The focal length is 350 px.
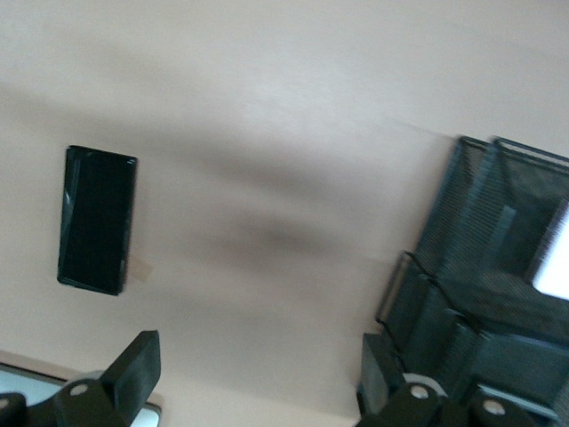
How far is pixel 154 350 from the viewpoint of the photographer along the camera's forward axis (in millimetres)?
145

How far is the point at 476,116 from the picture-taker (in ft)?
1.148

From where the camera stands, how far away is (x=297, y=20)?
32.9 cm

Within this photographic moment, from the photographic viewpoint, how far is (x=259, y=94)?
0.346 m

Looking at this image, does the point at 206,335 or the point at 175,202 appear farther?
the point at 206,335

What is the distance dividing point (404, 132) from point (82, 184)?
33.9cm

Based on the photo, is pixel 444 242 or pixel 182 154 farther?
pixel 182 154

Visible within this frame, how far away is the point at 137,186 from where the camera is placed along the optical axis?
0.370 metres

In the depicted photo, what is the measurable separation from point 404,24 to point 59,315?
1.632 feet

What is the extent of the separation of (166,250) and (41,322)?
0.605 feet

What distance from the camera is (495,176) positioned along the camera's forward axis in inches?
10.67

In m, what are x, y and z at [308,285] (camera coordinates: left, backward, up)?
(-0.024, -0.395, -0.080)

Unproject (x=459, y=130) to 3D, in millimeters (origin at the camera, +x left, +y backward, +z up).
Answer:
(-178, -353, 87)

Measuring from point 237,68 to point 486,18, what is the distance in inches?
9.67

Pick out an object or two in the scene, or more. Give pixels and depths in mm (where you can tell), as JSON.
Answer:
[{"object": "mesh tray", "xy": [479, 268]}, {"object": "black phone", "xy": [96, 221], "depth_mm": 365}]

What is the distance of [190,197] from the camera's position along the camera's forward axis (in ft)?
1.218

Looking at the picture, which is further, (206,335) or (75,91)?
(206,335)

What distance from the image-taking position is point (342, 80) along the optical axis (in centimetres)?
34.2
